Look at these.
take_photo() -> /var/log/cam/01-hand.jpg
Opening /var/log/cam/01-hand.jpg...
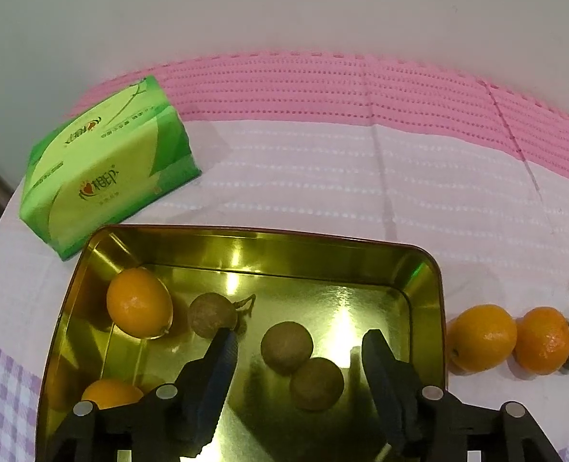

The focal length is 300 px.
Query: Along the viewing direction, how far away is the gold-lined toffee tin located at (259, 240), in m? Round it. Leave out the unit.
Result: 0.13
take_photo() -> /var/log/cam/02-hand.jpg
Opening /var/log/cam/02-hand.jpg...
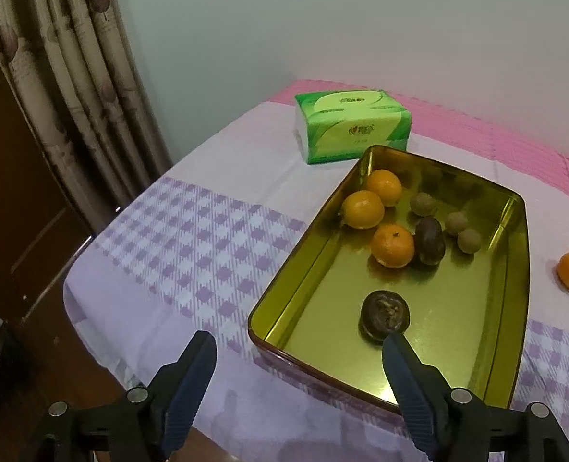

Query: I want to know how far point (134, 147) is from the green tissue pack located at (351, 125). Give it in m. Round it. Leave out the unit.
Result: 0.94
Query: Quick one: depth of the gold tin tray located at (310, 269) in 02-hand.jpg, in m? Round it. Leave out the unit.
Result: 0.25
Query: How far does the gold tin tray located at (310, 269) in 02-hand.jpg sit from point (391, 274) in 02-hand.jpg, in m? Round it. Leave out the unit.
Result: 0.07
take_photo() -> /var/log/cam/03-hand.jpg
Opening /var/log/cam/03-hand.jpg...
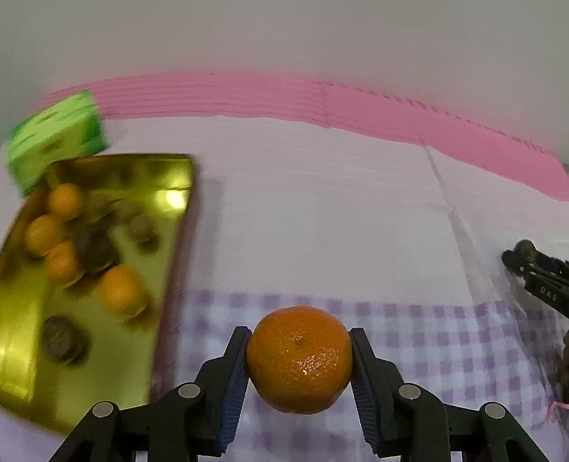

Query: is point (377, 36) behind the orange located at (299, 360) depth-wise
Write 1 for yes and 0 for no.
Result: 1
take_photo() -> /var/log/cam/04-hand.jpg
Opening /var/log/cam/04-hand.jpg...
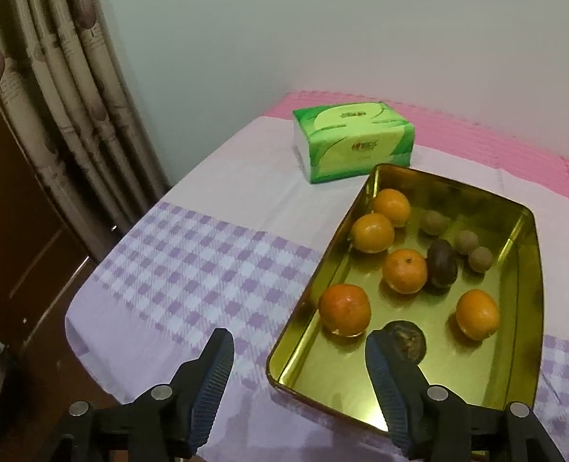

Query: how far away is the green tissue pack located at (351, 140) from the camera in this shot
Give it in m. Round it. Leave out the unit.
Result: 0.32
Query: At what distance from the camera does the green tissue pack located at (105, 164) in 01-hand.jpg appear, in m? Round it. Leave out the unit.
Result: 0.16
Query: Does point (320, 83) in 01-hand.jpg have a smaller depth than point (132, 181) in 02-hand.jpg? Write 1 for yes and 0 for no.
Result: 1
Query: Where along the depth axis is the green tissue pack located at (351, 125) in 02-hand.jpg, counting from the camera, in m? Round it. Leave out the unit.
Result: 0.33
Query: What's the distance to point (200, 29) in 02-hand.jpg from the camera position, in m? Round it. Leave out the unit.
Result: 0.62
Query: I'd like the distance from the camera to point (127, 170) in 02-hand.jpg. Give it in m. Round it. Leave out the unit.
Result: 1.01
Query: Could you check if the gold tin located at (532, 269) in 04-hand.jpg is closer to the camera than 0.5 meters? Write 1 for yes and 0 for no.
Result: 1
